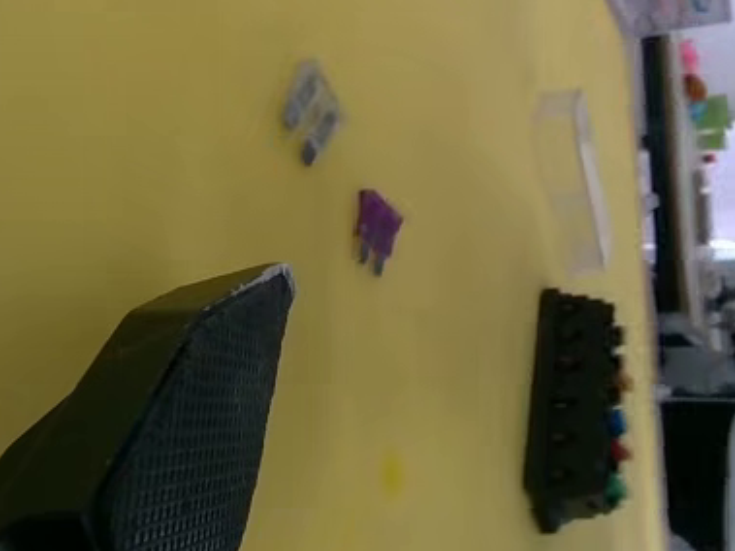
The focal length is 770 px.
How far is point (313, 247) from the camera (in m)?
0.162
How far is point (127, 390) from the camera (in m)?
0.065
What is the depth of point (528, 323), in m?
0.329
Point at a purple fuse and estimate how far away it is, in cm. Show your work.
Pixel: (377, 227)
Edge pixels: (374, 268), (382, 198)
Size in pixels = sqrt((382 - 374)**2 + (268 - 198)**2) = 70 px
True size ~ 1.8 cm
Depth = focal length * true size / size in pixels = 770 * 1.8 / 70 = 19.8 cm
